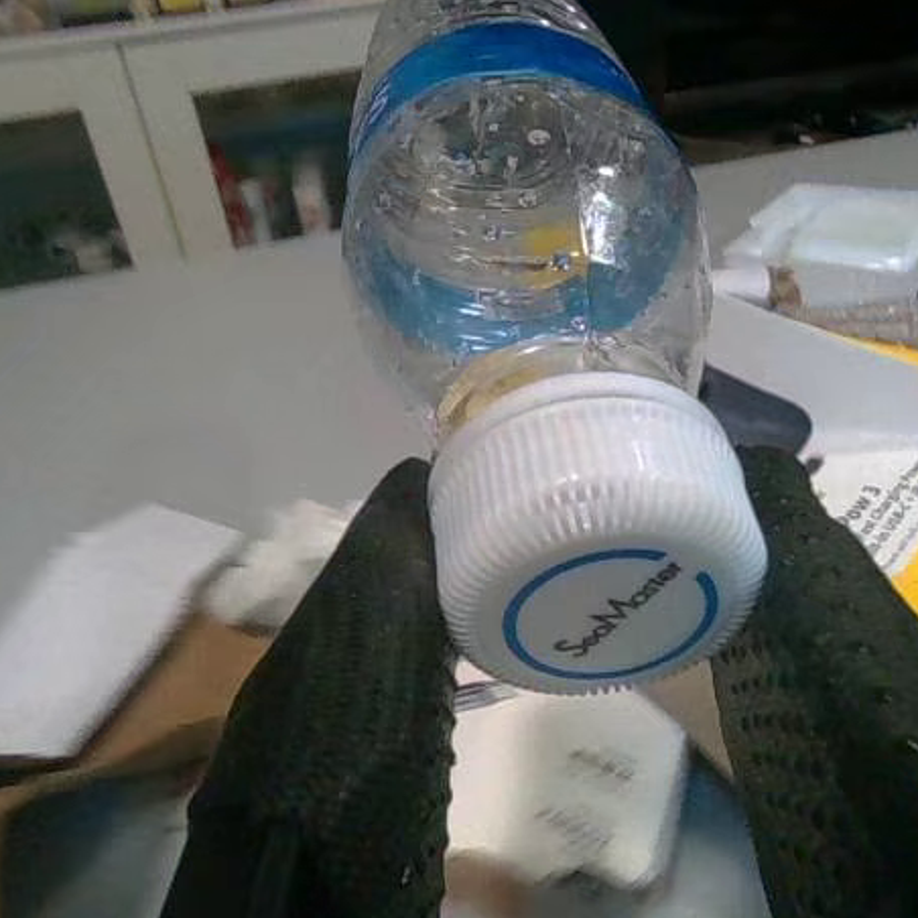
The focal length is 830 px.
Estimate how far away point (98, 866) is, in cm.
20.4
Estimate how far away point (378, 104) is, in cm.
11.8
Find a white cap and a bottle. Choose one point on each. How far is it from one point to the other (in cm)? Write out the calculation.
White cap: pixel (598, 541), depth ~ 6.6 cm
Bottle: pixel (527, 252), depth ~ 10.1 cm
Offset across the image ~ 3.1 cm
Depth offset = 10.1 - 6.6 = 3.5 cm
Straight-line distance = sqrt(offset across the image**2 + depth offset**2) = sqrt(3.1**2 + 3.5**2) = 4.7 cm
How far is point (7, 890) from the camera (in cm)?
17.7
